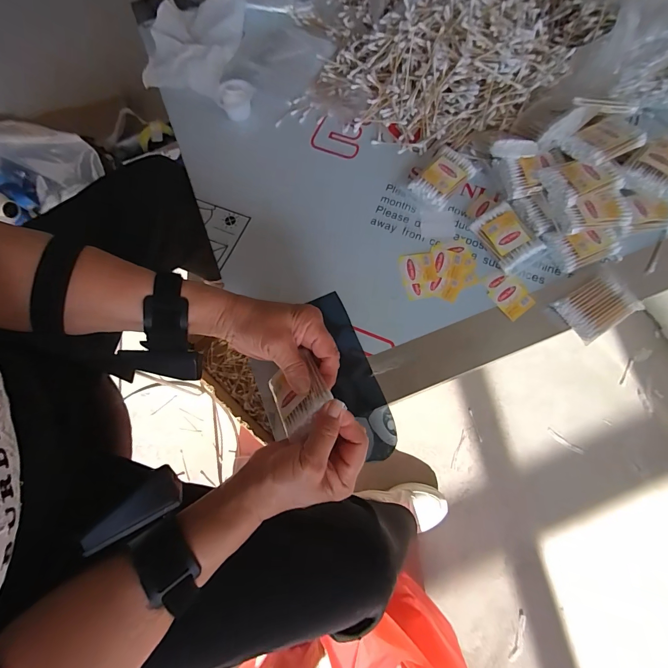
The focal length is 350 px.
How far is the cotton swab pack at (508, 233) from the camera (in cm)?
42.9
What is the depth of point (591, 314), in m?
0.396
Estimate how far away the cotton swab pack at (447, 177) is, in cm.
45.7
